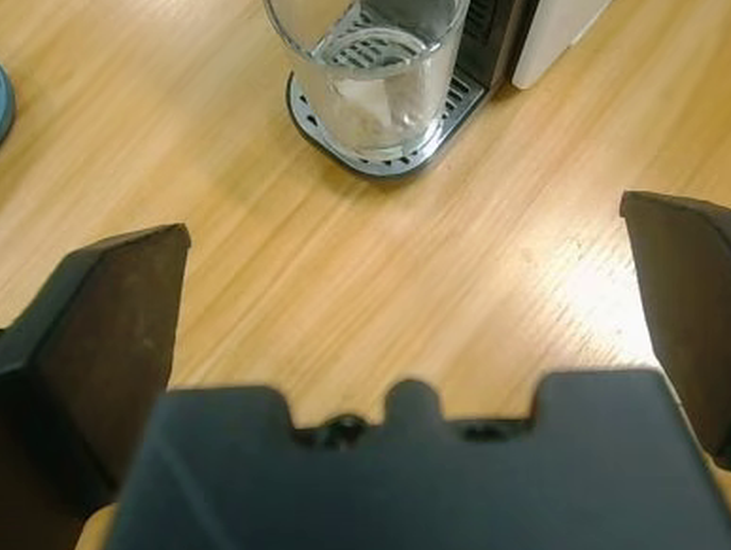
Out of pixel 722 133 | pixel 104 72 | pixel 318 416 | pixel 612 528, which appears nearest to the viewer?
pixel 612 528

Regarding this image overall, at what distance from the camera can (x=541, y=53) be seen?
25.9 cm

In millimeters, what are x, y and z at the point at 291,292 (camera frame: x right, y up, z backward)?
(-36, -8, -279)

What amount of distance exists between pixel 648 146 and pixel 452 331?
5.67 inches

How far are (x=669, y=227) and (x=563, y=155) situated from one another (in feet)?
0.654

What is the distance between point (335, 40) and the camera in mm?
275

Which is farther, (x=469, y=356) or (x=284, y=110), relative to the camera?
(x=284, y=110)

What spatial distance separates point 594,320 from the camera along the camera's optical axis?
0.269 meters

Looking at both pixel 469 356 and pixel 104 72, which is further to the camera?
pixel 104 72

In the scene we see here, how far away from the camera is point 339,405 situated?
266mm

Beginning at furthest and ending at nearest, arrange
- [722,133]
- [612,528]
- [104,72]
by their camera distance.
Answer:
[104,72]
[722,133]
[612,528]

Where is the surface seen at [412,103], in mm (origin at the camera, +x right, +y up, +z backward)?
(19, 69, -223)

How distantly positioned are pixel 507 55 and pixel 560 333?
0.133m

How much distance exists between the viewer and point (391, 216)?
28.5 cm

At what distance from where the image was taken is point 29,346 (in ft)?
0.251

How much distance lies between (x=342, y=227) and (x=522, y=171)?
98 millimetres

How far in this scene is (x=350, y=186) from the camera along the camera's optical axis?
289mm

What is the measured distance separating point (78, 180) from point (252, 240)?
96mm

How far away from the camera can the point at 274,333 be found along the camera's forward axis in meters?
0.275

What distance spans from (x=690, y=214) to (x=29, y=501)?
4.40 inches

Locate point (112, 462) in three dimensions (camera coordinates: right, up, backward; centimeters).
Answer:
(-3.9, -2.9, -9.0)

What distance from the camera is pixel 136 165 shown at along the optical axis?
11.69 inches

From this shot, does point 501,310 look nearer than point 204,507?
No
